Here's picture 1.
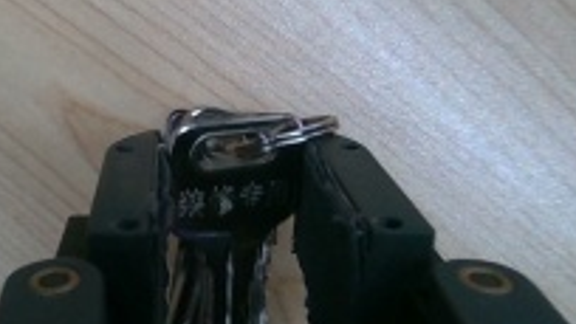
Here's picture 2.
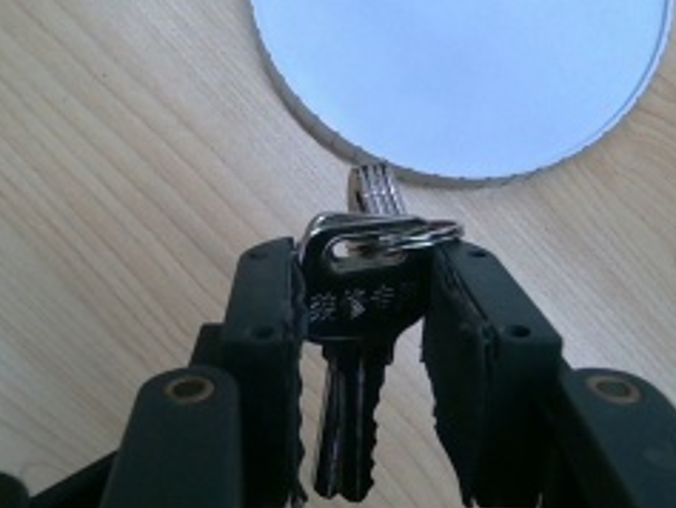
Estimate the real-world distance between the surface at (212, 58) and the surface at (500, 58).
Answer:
11.4 centimetres
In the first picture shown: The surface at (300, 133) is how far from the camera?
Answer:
10.8 centimetres
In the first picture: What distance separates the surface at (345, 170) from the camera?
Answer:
9.1 centimetres
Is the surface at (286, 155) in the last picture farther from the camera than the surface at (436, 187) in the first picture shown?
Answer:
yes
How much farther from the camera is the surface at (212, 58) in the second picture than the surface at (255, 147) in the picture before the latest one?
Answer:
14.5 centimetres
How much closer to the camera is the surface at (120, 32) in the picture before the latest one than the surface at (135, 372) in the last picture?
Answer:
10.7 centimetres
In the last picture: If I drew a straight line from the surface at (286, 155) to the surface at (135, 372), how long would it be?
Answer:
10.1 centimetres
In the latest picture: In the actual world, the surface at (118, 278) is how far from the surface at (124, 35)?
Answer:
9.7 centimetres
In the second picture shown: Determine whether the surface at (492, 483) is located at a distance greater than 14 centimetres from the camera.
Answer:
no
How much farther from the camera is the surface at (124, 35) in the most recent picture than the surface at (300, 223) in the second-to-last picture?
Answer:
14.3 centimetres
